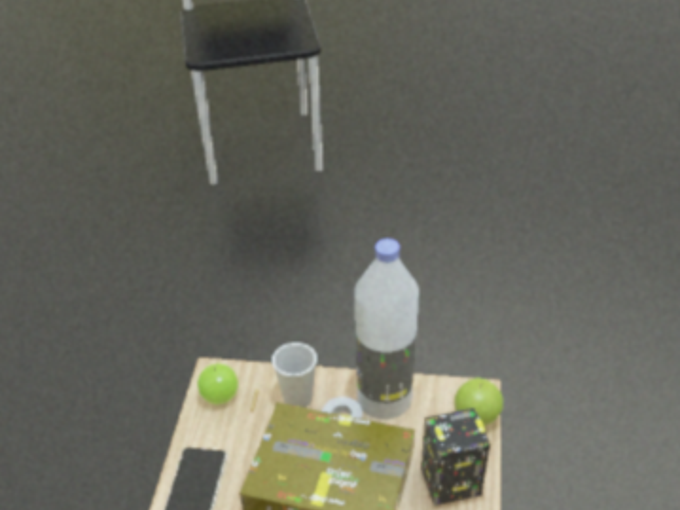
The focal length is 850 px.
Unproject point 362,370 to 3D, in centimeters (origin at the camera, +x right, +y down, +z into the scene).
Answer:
(3.4, 17.3, 125.7)

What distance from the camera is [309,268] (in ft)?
8.927

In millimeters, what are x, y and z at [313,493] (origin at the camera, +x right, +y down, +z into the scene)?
(-36, 329, 1141)

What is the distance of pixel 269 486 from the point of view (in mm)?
1152

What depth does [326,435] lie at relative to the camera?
1219mm

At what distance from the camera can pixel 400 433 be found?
3.996 feet

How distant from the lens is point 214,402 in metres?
1.315

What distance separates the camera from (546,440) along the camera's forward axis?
2176 mm

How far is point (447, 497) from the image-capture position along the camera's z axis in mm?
1175

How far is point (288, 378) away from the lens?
4.153 ft

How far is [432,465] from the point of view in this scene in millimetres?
1148

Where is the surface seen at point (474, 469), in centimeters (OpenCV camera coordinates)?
(18.5, 29.4, 114.3)
